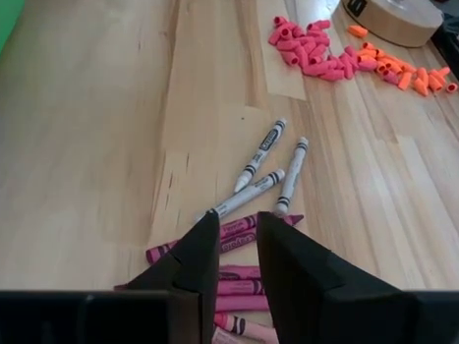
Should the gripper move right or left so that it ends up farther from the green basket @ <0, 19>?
right
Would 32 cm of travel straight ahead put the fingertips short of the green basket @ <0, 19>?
no
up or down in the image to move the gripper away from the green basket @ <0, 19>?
down
